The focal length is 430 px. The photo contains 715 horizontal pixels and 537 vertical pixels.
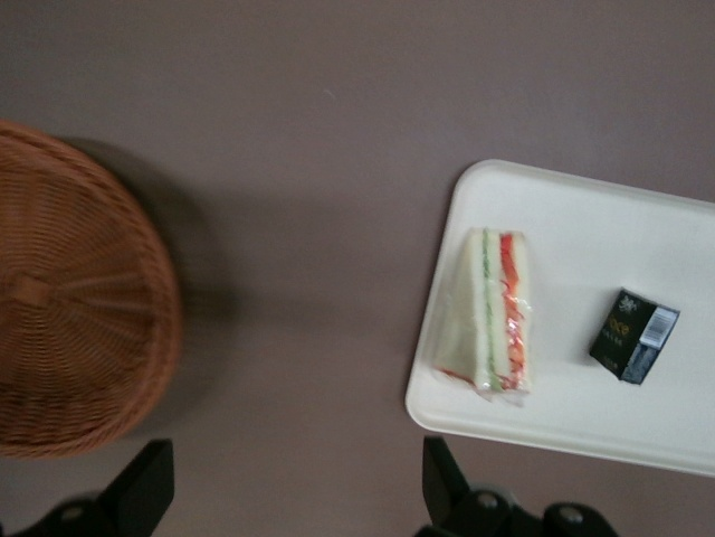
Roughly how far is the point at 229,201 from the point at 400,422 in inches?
10.73

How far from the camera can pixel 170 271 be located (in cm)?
35.1

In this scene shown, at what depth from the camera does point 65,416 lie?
1.318 ft

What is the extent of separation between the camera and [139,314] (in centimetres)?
39.3

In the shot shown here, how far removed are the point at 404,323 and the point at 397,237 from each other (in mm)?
84

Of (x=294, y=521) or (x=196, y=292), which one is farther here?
(x=294, y=521)

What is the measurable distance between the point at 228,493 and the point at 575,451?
1.206 feet

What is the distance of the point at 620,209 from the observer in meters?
0.387

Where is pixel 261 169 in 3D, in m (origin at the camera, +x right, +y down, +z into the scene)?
(-0.087, -0.092, 0.382)

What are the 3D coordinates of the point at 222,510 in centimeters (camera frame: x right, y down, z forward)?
(-14.8, 25.5, 46.4)

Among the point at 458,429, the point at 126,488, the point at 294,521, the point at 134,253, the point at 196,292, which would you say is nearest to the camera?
the point at 126,488

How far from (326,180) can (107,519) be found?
12.40 inches

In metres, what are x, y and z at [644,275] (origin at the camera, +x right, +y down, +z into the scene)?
(0.264, 0.002, 0.402)

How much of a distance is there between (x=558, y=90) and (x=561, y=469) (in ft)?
1.227

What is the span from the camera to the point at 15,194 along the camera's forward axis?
14.48 inches

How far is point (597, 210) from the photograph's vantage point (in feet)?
1.273

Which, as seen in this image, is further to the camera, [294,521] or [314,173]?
[294,521]

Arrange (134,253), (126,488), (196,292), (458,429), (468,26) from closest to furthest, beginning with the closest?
(126,488) < (468,26) < (134,253) < (196,292) < (458,429)

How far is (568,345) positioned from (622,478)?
169 millimetres

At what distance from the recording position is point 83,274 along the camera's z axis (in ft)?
1.263

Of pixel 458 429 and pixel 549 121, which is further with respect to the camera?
pixel 458 429

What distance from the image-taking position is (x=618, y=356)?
375 mm

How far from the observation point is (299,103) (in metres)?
0.369
